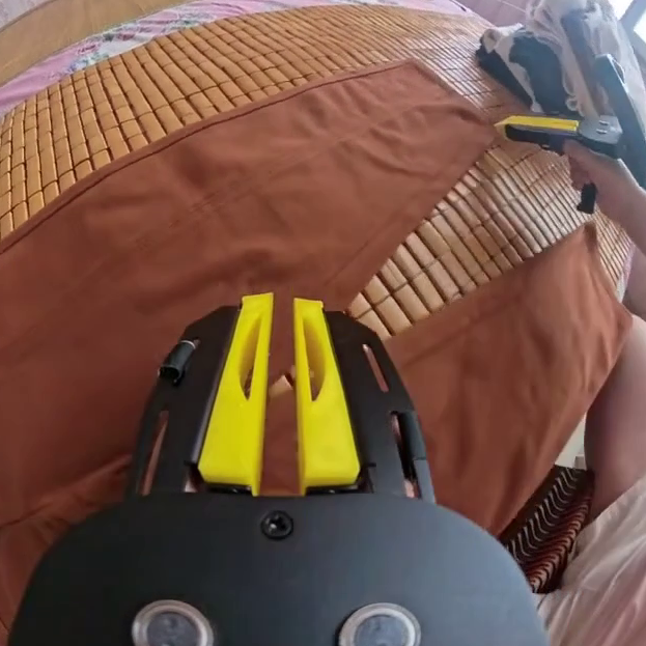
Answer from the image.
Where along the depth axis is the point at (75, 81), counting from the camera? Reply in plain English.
That's 29.0 cm.
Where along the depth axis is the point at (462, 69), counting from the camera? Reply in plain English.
That's 50.3 cm.
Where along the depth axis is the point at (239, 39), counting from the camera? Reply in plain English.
That's 38.1 cm.
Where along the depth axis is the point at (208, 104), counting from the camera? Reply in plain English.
That's 32.7 cm.
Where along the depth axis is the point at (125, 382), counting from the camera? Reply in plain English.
That's 23.1 cm.
